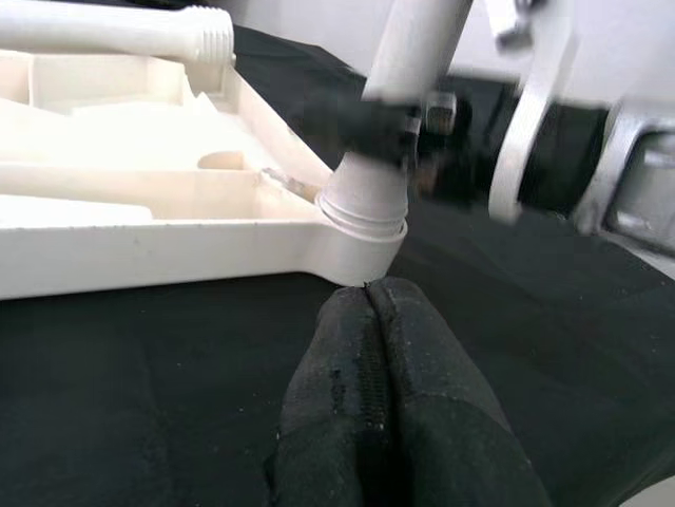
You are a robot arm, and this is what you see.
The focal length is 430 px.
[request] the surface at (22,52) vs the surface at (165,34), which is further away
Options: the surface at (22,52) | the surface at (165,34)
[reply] the surface at (165,34)
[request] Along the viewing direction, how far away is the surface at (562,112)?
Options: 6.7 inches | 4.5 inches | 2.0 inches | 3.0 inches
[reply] 6.7 inches
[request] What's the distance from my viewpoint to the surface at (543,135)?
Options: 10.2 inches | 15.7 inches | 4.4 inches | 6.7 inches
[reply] 6.7 inches
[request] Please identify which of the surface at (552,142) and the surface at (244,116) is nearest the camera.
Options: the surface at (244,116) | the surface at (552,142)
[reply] the surface at (552,142)
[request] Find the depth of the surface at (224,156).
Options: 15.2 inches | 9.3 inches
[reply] 9.3 inches
